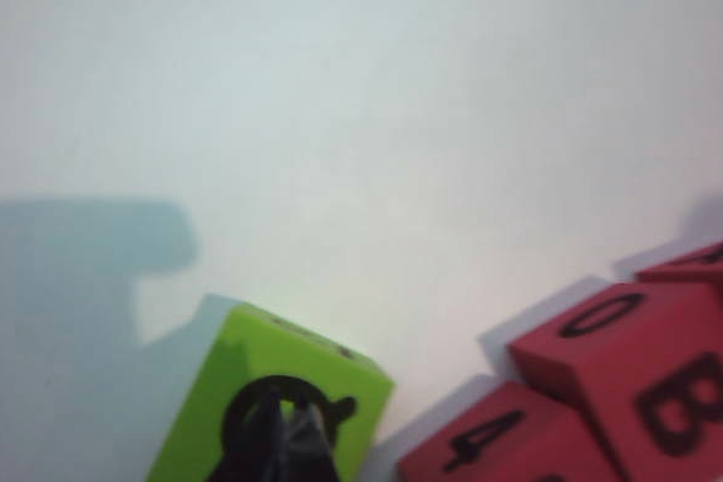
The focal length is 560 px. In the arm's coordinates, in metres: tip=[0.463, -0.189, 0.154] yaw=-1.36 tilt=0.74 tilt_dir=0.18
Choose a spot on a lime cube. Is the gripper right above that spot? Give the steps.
Lime cube: at (201, 414)
Where the gripper would land: (296, 377)
Error right in the image ≈ -0.025 m
Error up in the image ≈ -0.010 m
Image right, in the arm's axes = (cos(yaw), sin(yaw)) = (cos(-1.36), sin(-1.36)) = (0.209, -0.978)
Image up, in the arm's axes = (-sin(yaw), cos(yaw)) = (0.978, 0.209)
Move = error right × image right + error up × image up = -0.025 × (0.209, -0.978) + (-0.010) × (0.978, 0.209) = (-0.015, 0.022) m
Goal = tip + move = (0.463, -0.189) + (-0.015, 0.022) = (0.448, -0.167) m
Distance to move = √((-0.015)² + 0.022²) = 0.027 m
Lined up (within 0.02 m)? 0.027 ≥ 0.02, so no
